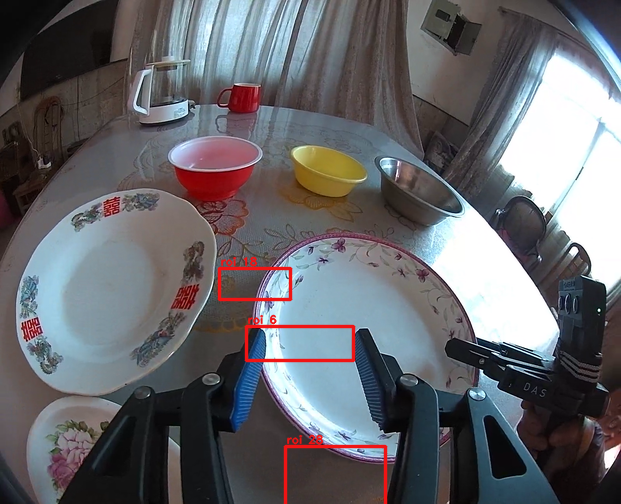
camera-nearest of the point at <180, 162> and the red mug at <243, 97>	the point at <180, 162>
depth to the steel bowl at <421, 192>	382 millimeters
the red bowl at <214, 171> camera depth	210 millimeters
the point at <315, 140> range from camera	491 millimeters
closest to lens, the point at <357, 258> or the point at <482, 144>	the point at <357, 258>
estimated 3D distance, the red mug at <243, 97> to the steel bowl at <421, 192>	523 millimeters
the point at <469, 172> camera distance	1830 millimeters
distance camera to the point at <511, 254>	430 millimeters
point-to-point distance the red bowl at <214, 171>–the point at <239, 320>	147 millimeters
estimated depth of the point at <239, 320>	176 millimeters
